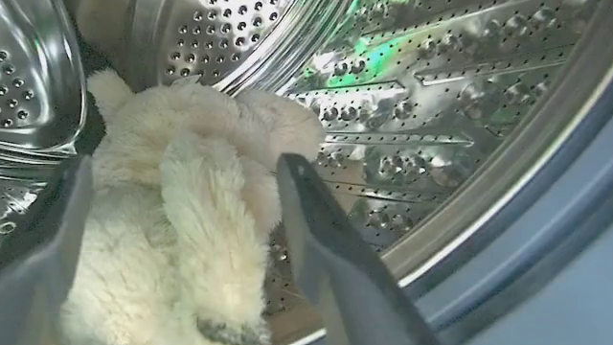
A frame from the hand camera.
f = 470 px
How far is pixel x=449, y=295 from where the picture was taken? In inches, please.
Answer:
From where the picture was taken, pixel x=449, y=295 is about 9.1 in away.
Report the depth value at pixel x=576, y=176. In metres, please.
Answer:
Pixel x=576, y=176 has a depth from the camera of 0.220 m.
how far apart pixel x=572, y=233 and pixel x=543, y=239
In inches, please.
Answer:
Going straight from pixel x=572, y=233 to pixel x=543, y=239 covers 0.4 in.
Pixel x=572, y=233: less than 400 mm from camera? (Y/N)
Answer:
Y
